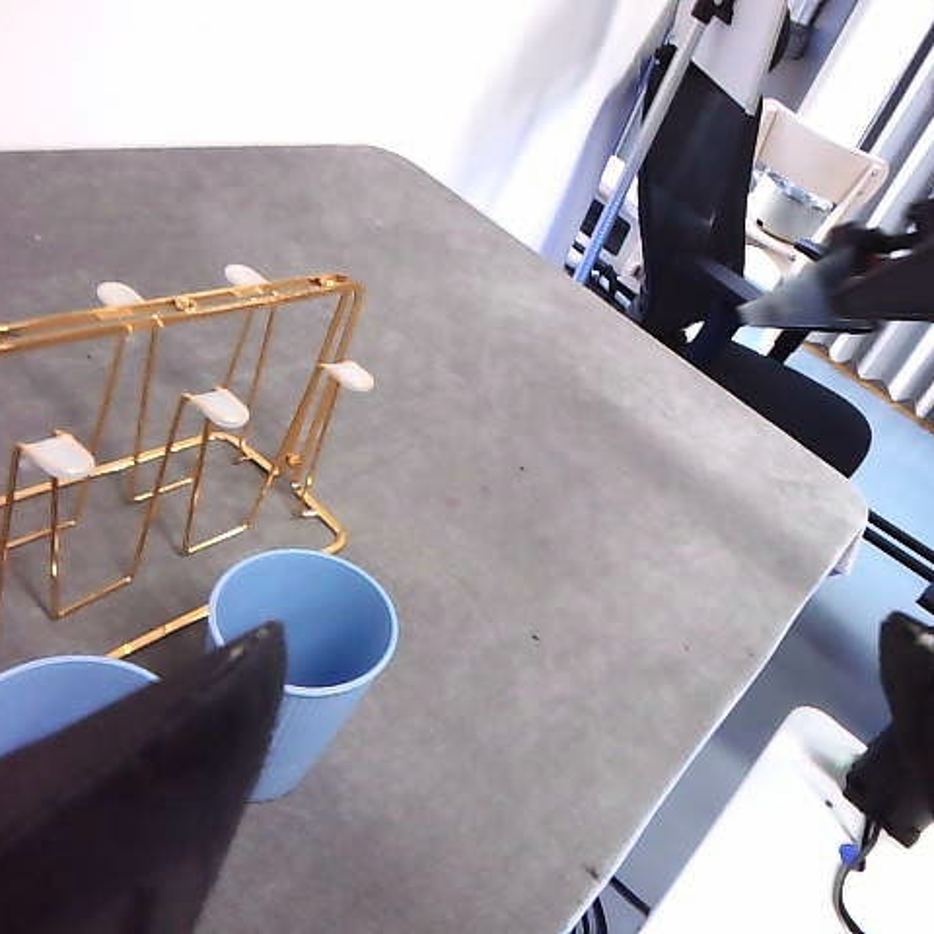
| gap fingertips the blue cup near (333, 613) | 34.2 centimeters |
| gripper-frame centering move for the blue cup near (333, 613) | left by 12.7 centimeters; down by 15.3 centimeters |
